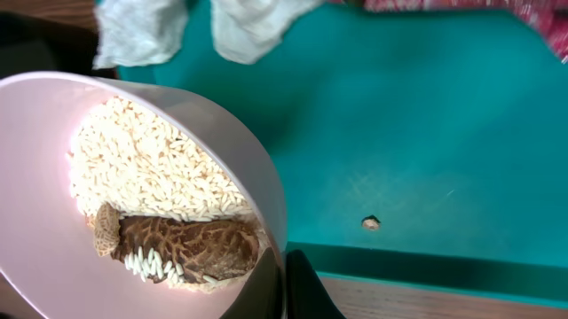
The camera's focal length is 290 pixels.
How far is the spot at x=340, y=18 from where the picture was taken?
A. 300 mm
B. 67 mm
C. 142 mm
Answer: C
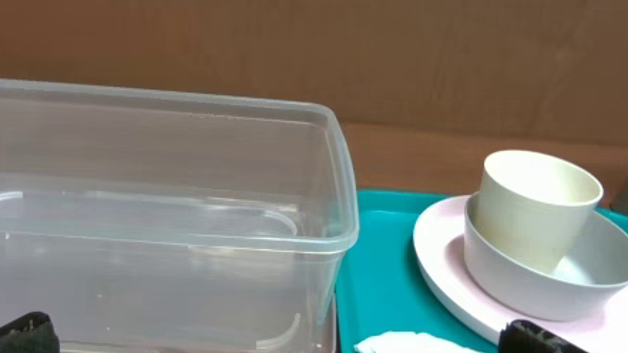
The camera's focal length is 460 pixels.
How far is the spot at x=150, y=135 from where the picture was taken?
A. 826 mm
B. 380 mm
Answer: B
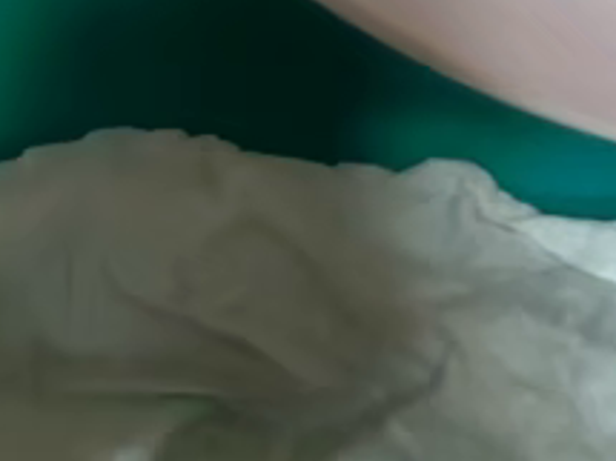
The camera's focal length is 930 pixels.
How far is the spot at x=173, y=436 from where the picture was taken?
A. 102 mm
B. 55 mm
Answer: A
